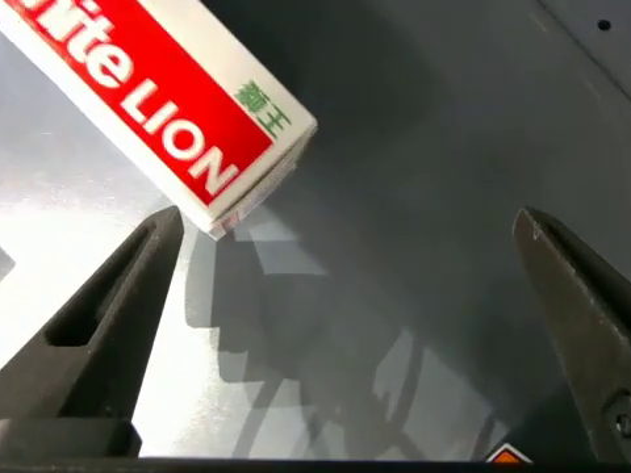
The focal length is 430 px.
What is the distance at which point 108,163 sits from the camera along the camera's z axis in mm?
166

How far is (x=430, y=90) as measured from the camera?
0.188 metres

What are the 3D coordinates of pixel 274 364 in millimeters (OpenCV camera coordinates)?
(-16, 50, 168)

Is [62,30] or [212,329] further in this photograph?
[212,329]

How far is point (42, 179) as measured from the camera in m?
0.162

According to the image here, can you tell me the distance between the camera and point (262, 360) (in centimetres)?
16.8

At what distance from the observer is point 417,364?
18.0 centimetres

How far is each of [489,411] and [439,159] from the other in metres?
0.111

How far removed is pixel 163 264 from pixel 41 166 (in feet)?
0.284

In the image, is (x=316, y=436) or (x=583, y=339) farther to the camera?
(x=316, y=436)

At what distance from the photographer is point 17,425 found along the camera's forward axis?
6.4 centimetres

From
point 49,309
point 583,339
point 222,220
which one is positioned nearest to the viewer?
point 583,339

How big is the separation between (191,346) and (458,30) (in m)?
0.175

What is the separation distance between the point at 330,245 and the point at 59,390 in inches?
4.66

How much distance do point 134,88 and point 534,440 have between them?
0.680ft

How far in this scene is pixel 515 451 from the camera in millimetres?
186

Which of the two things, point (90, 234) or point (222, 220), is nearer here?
point (222, 220)

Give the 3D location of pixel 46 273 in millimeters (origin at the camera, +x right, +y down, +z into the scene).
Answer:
(-98, 14, 158)

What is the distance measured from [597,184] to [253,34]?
172 millimetres

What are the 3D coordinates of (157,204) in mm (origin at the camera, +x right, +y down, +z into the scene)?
(-61, -12, 165)

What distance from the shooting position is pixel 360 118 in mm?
181

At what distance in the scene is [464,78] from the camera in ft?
0.628

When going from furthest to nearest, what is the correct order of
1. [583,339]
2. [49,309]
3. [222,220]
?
[49,309]
[222,220]
[583,339]
